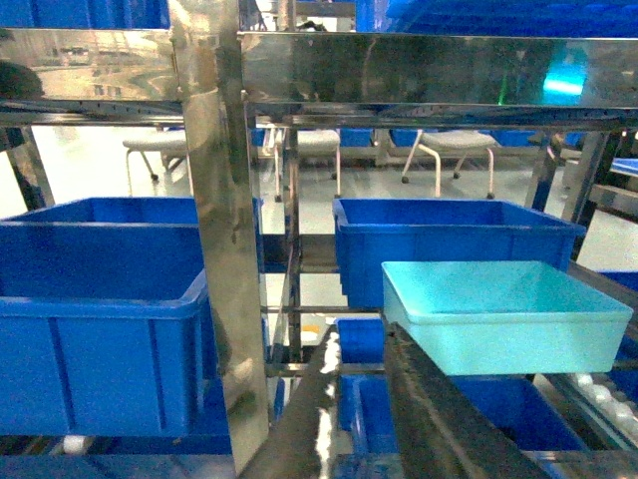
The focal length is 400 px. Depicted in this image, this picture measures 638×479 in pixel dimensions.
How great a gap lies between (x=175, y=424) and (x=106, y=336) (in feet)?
0.409

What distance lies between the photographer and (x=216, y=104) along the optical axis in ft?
0.760

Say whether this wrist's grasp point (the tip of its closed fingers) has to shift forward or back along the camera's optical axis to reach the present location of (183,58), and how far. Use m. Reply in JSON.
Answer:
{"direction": "forward", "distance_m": 0.120}

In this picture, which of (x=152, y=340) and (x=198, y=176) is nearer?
(x=198, y=176)

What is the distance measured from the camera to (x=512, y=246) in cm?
79.8

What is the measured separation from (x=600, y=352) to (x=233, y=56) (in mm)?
631

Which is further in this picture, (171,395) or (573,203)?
(573,203)

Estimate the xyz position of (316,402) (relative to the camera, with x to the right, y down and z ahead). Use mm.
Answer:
(-2, 28, 71)

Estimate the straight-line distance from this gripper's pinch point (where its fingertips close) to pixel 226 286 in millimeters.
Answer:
199

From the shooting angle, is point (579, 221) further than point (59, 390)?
Yes

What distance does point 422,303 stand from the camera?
2.595ft

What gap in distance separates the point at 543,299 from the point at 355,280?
14.26 inches

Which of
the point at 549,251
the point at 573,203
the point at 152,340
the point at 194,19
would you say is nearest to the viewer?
the point at 194,19

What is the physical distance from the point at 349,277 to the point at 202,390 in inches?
15.91

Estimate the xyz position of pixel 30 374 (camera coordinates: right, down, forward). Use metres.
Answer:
(-0.303, 0.131, 0.412)

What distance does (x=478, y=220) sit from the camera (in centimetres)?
112.3

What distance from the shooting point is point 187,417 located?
43.8 cm

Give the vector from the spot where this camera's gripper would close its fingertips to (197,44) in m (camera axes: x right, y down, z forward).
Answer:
(-0.078, -0.133, 0.118)

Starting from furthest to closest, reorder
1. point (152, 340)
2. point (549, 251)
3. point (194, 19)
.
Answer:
point (549, 251), point (152, 340), point (194, 19)

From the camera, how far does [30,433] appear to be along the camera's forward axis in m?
0.437

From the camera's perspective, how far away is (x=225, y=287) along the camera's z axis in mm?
283

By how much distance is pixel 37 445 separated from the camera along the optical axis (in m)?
0.459

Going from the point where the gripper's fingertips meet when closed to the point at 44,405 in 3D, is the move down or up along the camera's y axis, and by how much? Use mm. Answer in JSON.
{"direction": "down", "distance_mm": 146}

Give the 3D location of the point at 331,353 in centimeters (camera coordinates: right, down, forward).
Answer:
(0.1, 2.2, 8.5)

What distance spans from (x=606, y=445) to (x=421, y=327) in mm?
303

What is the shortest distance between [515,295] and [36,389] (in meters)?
0.776

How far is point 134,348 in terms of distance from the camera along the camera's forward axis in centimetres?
40.3
